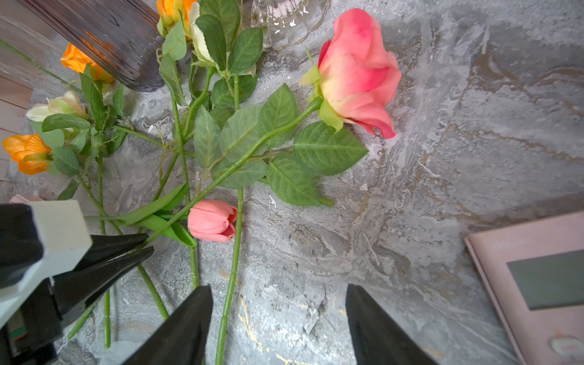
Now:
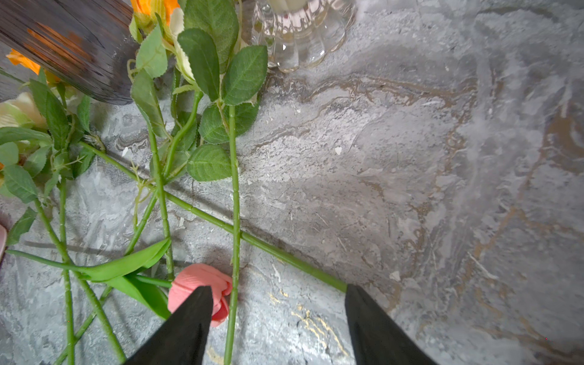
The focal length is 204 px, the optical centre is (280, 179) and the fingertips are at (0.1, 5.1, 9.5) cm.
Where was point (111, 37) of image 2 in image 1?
[143, 36]
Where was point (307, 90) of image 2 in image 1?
[295, 61]
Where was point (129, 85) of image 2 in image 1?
[156, 72]
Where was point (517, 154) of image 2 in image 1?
[451, 84]
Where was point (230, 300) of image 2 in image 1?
[236, 225]
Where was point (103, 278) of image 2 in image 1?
[135, 220]
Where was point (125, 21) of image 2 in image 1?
[154, 21]
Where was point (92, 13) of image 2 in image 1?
[130, 16]
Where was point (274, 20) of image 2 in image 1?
[267, 11]
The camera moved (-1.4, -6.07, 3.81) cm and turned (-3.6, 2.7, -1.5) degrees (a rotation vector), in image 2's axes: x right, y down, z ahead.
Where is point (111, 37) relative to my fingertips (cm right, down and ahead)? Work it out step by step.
Same point in image 1: (143, 36)
Lens distortion: small, but non-square pixels can throw off triangulation
Depth ≈ 19.0 cm
Right of the camera ≈ -15.8 cm
Down from the camera ≈ -12.4 cm
Offset = (right, down, depth) - fingertips = (-15.8, -12.4, 19.0) - (0.1, 5.1, 9.5) = (-15.9, -17.5, 9.5) cm
Would the fingertips close on that exact spot? no
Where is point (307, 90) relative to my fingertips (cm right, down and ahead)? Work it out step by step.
Same point in image 1: (295, 61)
Lens distortion: small, but non-square pixels can throw off triangulation
Depth ≈ 17.3 cm
Right of the camera ≈ 2.3 cm
Down from the camera ≈ -7.0 cm
Offset = (right, down, depth) - fingertips = (2.3, -7.0, 17.3) - (0.1, 5.1, 9.5) = (2.2, -12.1, 7.8) cm
Would the fingertips close on that exact spot? no
